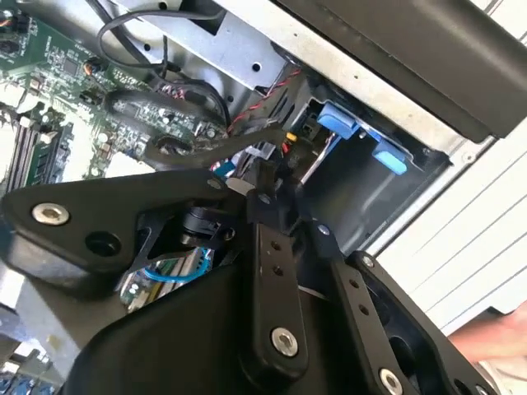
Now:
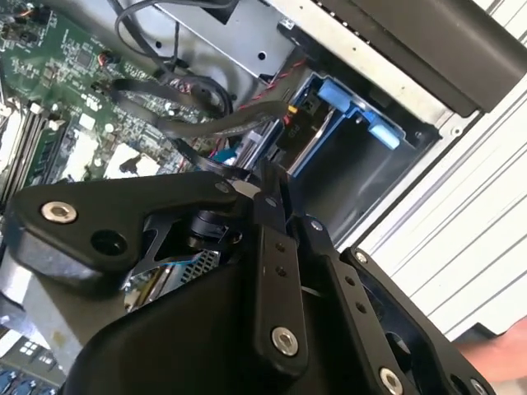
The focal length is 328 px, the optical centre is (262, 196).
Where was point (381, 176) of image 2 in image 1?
[387, 195]
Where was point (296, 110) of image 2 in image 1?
[295, 138]
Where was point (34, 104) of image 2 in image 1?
[23, 118]
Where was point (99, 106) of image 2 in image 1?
[90, 115]
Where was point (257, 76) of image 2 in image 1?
[252, 88]
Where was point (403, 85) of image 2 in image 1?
[410, 113]
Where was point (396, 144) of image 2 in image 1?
[403, 169]
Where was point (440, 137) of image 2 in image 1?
[451, 164]
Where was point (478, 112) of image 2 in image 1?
[492, 137]
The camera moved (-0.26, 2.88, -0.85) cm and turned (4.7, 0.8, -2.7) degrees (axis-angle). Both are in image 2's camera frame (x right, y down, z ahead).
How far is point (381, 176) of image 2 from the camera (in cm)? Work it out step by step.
Match in image 1: (387, 195)
Lens distortion: small
Corrected for the turn = (387, 195) rotated by (-4.7, -0.8, 2.7) degrees = (382, 228)
Disparity in y = 228 − 176 = 52 px
Pixels from centre = 228 − 196 = 32 px
Depth = (focal length × move down − pixels from centre × move ahead) / disparity = (328 × 2.88 − 32 × (-0.85)) / 52 = (944.64 − (-27.2)) / 52 = 971.84 / 52 = 18.7 cm
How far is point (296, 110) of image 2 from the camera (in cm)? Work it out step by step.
Match in image 1: (295, 138)
Lens distortion: small
Corrected for the turn = (295, 138) rotated by (-4.7, -0.8, 2.7) degrees = (292, 167)
Disparity in y = 167 − 110 = 57 px
Pixels from centre = 167 − 196 = -29 px
Depth = (focal length × move down − pixels from centre × move ahead) / disparity = (328 × 2.88 − (-29) × (-0.85)) / 57 = (944.64 − 24.65) / 57 = 919.99 / 57 = 16.1 cm
